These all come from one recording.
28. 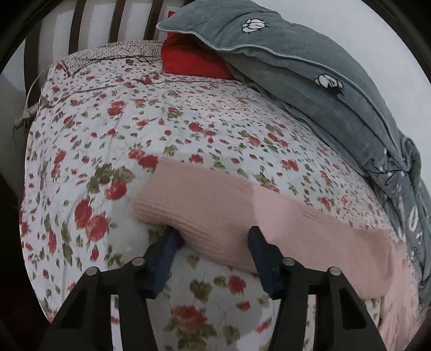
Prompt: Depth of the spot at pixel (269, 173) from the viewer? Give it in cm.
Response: 19.1 cm

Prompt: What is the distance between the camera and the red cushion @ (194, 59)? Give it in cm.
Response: 36.8 cm

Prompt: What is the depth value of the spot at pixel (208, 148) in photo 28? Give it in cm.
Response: 18.6 cm

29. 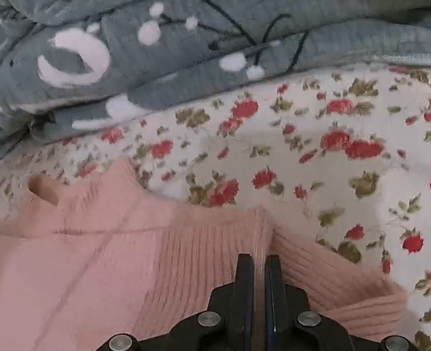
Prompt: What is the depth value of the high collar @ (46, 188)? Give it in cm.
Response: 24.2 cm

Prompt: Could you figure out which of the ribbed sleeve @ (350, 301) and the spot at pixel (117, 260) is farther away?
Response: the spot at pixel (117, 260)

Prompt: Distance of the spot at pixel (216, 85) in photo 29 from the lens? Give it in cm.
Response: 23.7 cm

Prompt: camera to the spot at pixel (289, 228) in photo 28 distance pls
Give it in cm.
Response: 13.8 cm

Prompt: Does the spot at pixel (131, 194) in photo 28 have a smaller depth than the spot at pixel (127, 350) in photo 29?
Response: no

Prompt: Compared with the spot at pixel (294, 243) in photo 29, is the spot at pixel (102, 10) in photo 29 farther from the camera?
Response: yes

